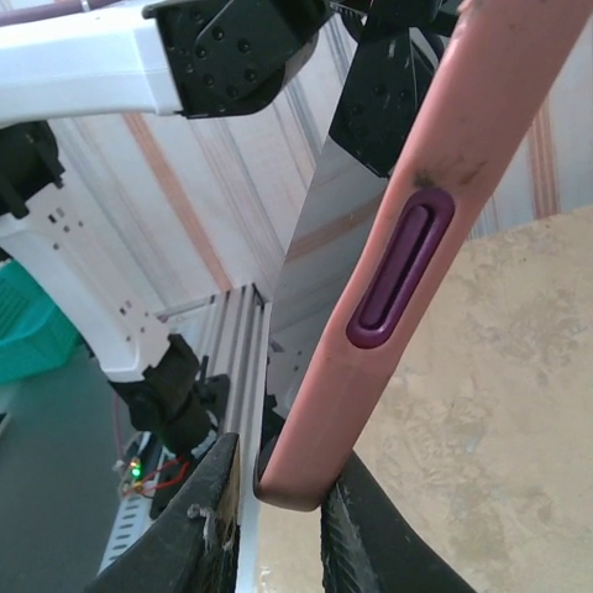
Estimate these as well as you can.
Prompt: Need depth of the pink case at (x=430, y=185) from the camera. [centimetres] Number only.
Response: 6.2

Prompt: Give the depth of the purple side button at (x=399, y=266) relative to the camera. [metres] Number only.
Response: 0.067

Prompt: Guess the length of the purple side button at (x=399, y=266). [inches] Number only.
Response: 1.0

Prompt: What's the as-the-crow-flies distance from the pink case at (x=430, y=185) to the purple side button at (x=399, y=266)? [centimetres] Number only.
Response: 1.1

